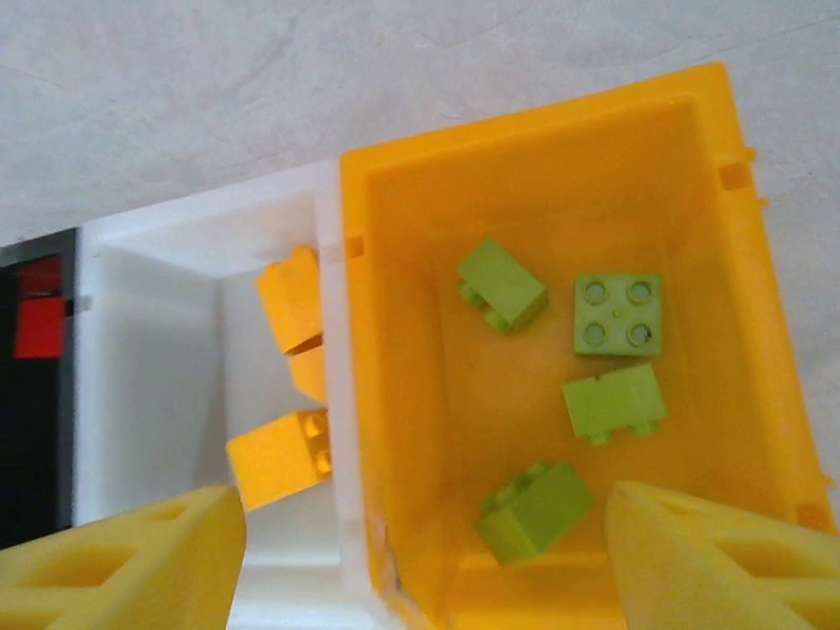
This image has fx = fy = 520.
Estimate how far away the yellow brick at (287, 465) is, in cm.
22.4
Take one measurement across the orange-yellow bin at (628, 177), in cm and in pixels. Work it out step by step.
Physical size ≈ 12.0 cm
Edge pixels: (358, 413), (782, 320)
Size in the image = sqrt((782 - 358)^2 + (413 - 320)^2) = 434 px
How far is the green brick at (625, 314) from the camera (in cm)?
19.0
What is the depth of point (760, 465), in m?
0.135
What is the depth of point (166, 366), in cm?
23.6
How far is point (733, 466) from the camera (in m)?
0.161
